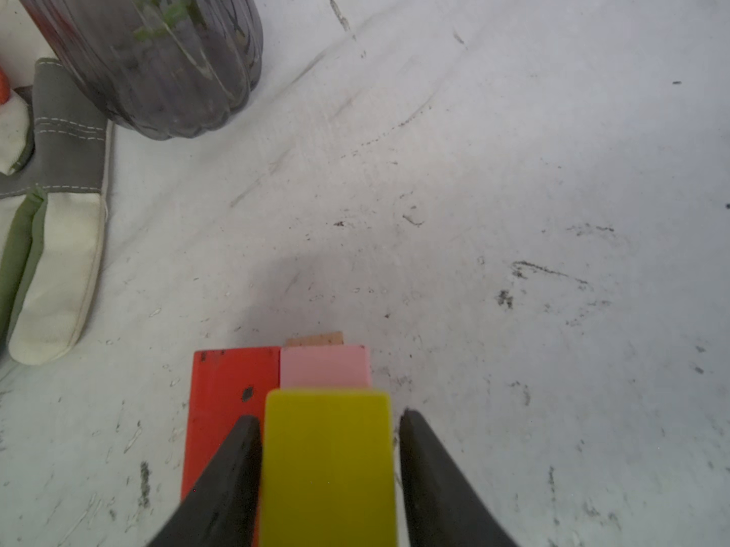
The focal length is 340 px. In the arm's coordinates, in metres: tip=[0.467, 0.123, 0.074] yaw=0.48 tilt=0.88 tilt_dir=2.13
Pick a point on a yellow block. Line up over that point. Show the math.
Yellow block: at (327, 466)
Going straight down, the gripper lands at: (321, 429)
Error right in the image ≈ 0.004 m
Error up in the image ≈ -0.004 m
Image right, in the arm's axes = (cos(yaw), sin(yaw)) = (cos(0.48), sin(0.48)) = (0.887, 0.462)
Image up, in the arm's axes = (-sin(yaw), cos(yaw)) = (-0.462, 0.887)
Move = error right × image right + error up × image up = 0.004 × (0.887, 0.462) + (-0.004) × (-0.462, 0.887) = (0.005, -0.002) m
Target = tip + move = (0.467, 0.123) + (0.005, -0.002) = (0.472, 0.121) m
Length of the move = √(0.005² + (-0.002)²) = 0.005 m
Lined up to begin with (within 0.02 m)? 0.005 < 0.02, so yes
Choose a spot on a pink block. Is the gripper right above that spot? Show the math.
Pink block: at (325, 367)
Going straight down, the gripper lands at: (321, 429)
Error right in the image ≈ 0.000 m
Error up in the image ≈ 0.016 m
Image right, in the arm's axes = (cos(yaw), sin(yaw)) = (cos(0.48), sin(0.48)) = (0.887, 0.462)
Image up, in the arm's axes = (-sin(yaw), cos(yaw)) = (-0.462, 0.887)
Move = error right × image right + error up × image up = 0.000 × (0.887, 0.462) + 0.016 × (-0.462, 0.887) = (-0.007, 0.014) m
Target = tip + move = (0.467, 0.123) + (-0.007, 0.014) = (0.460, 0.137) m
Length of the move = √((-0.007)² + 0.014²) = 0.016 m
Lined up (within 0.02 m)? 0.016 < 0.02, so yes
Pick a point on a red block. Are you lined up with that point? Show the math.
Red block: at (231, 398)
Going straight down, the gripper lands at: (321, 429)
Error right in the image ≈ -0.029 m
Error up in the image ≈ 0.007 m
Image right, in the arm's axes = (cos(yaw), sin(yaw)) = (cos(0.48), sin(0.48)) = (0.887, 0.462)
Image up, in the arm's axes = (-sin(yaw), cos(yaw)) = (-0.462, 0.887)
Move = error right × image right + error up × image up = -0.029 × (0.887, 0.462) + 0.007 × (-0.462, 0.887) = (-0.029, -0.007) m
Target = tip + move = (0.467, 0.123) + (-0.029, -0.007) = (0.438, 0.116) m
Length of the move = √((-0.029)² + (-0.007)²) = 0.030 m
Lined up (within 0.02 m)? 0.030 ≥ 0.02, so no
